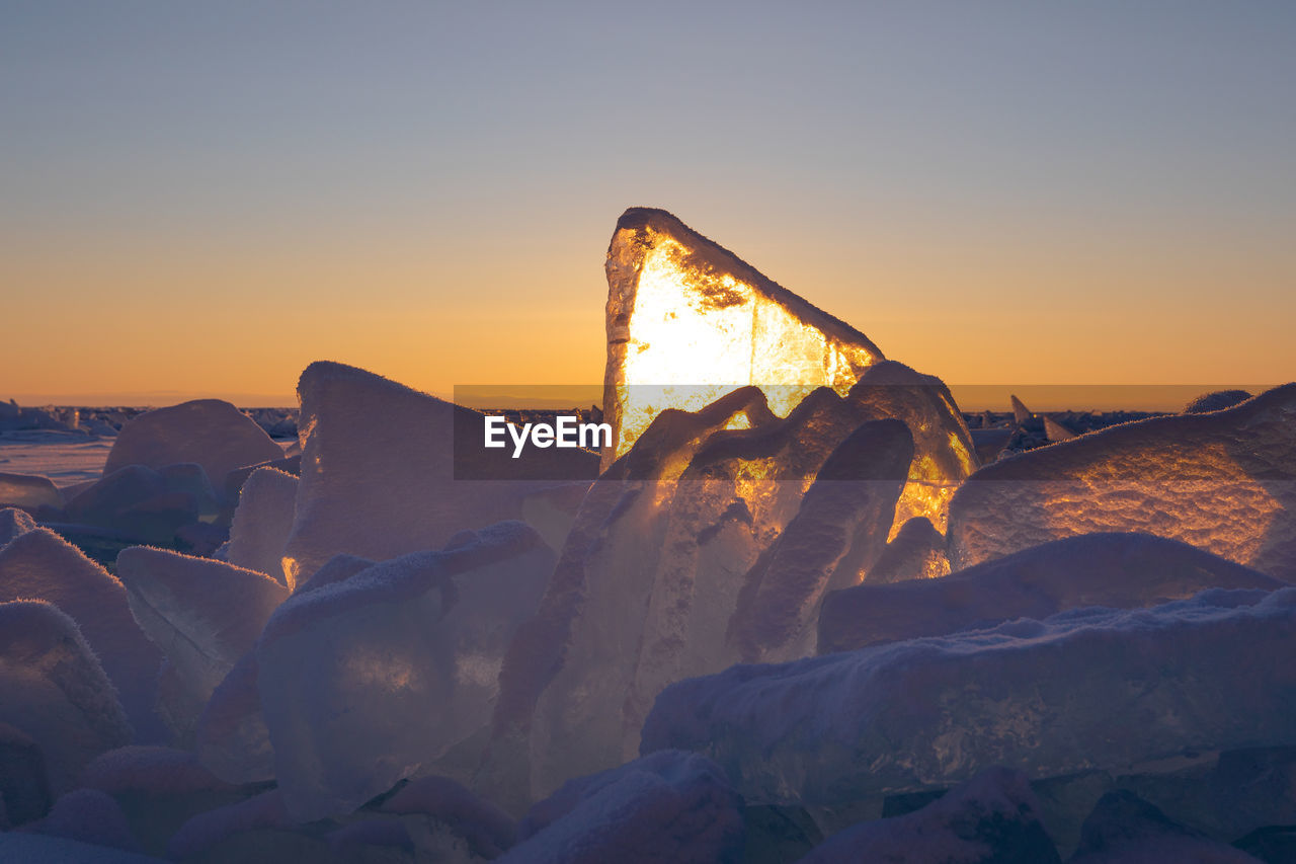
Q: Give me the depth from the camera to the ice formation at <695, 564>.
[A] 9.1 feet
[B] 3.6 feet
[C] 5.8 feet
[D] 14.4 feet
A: [A] 9.1 feet
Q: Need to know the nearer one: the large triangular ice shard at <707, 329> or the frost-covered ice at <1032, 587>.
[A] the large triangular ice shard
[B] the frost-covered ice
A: [B] the frost-covered ice
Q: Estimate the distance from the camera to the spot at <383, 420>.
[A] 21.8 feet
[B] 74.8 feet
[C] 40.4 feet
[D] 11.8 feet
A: [D] 11.8 feet
